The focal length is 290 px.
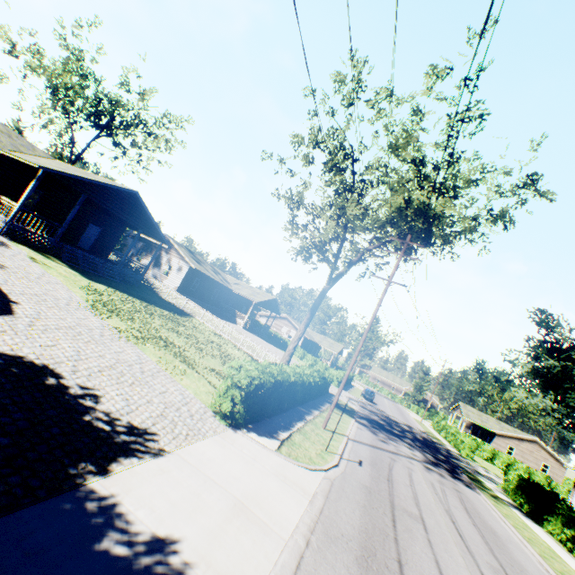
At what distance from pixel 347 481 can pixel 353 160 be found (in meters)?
17.9

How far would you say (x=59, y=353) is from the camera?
8.18 m

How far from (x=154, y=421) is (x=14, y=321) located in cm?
519

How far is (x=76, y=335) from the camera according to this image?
9.82 m

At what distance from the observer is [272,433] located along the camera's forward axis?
1106 cm

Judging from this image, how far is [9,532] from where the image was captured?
3.64 m

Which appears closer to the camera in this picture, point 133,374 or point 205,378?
point 133,374

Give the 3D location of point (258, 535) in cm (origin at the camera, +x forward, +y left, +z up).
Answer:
(562, 57, -484)

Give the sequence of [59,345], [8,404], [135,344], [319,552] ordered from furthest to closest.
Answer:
[135,344] → [59,345] → [319,552] → [8,404]

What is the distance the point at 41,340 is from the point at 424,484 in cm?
1776

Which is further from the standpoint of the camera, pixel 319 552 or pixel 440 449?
pixel 440 449

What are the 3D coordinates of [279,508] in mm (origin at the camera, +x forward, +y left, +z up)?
(6824, 181, -5235)

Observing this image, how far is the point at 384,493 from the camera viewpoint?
1097 cm

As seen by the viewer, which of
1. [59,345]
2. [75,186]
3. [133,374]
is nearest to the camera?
[59,345]

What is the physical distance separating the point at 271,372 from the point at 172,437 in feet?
16.5

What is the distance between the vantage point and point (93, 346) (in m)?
9.80

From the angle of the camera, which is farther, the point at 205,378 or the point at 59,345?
the point at 205,378

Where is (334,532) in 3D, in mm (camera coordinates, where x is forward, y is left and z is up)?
(6957, -1141, -5924)

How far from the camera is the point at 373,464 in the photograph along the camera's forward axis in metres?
14.0

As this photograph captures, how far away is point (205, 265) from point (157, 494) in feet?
120

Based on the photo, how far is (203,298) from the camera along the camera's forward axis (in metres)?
39.2

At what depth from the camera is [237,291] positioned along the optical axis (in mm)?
42875

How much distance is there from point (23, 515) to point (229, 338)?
22157mm
